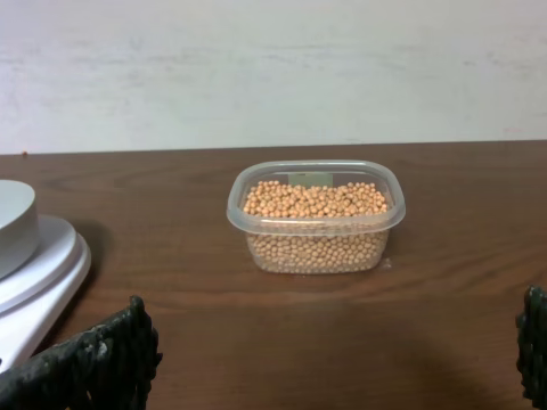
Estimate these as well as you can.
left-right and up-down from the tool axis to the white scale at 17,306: left 0.244 m, down 0.121 m
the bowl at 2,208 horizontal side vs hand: left
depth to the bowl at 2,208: 0.331 m
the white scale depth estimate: 0.286 m
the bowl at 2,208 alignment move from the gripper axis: left 0.297 m, down 0.071 m
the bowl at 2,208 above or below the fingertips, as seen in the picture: above
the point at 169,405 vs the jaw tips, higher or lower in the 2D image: lower
